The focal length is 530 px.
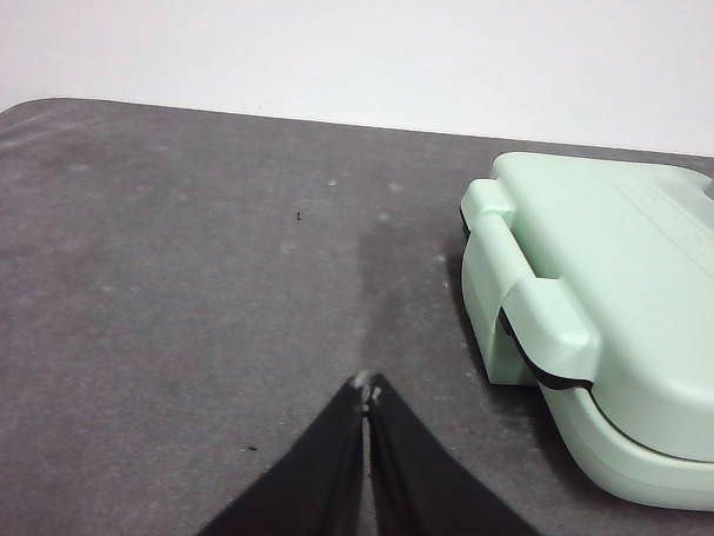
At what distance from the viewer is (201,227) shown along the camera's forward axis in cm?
42.9

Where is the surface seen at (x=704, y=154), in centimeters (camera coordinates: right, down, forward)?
(48.8, -15.9, 74.6)

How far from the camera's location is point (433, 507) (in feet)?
0.23

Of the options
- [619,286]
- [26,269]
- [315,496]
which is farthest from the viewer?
[26,269]

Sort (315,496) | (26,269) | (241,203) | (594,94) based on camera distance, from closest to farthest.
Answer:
(315,496) < (26,269) < (241,203) < (594,94)

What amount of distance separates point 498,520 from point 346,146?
589mm

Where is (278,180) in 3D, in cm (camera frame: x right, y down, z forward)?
(-7.7, -8.6, 52.5)

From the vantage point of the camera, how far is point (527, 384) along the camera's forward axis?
11.94 inches

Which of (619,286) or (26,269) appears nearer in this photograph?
(619,286)

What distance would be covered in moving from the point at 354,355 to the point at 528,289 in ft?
0.37

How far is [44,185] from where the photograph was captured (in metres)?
0.46

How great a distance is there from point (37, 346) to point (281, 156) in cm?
34.2

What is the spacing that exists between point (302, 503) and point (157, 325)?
0.27m

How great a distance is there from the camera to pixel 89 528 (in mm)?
215

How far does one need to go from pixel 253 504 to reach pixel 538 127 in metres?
0.73

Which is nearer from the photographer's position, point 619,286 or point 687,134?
point 619,286

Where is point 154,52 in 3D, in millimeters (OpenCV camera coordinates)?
(-243, -259, 648)

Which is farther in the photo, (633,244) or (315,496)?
(633,244)

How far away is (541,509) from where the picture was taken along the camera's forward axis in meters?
0.24

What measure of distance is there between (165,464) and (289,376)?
0.08 metres

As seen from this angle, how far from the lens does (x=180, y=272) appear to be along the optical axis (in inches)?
14.71

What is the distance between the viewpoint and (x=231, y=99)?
2.237 ft

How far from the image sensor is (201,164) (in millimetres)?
537
